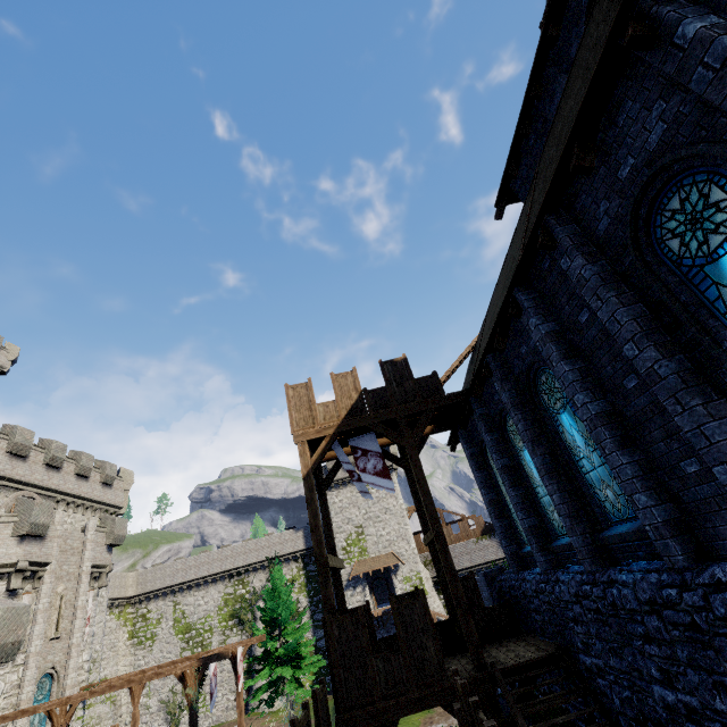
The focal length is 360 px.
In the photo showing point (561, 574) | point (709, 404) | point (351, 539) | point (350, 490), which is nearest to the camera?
point (709, 404)

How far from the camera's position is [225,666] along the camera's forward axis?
39844 mm

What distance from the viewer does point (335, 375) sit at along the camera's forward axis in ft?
48.6

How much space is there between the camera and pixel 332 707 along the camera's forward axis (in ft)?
109

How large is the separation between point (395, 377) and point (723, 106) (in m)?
11.6

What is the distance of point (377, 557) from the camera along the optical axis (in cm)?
4138

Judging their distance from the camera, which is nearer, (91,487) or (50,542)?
(50,542)

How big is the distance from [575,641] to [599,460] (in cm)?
511

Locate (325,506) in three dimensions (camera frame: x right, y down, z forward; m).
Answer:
(-1.57, 5.90, 15.04)

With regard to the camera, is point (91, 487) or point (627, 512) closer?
point (627, 512)

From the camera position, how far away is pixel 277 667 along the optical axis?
2338 centimetres

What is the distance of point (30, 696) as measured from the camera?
18.6 m

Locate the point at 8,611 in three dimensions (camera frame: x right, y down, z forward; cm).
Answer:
(-1385, 968, 1418)

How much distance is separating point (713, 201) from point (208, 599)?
53998 mm

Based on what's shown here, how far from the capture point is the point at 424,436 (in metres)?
16.3

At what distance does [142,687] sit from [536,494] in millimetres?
26422

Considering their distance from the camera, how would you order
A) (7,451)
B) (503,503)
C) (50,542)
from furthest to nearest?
(7,451) > (50,542) > (503,503)

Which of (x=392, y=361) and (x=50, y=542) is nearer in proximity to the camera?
(x=392, y=361)

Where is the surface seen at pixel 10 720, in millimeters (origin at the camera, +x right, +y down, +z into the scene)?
(-16480, 16692, 16984)

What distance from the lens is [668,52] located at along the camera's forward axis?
4.05 meters

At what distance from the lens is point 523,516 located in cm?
1152

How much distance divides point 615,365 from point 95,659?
3960cm

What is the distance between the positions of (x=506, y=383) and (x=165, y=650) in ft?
168
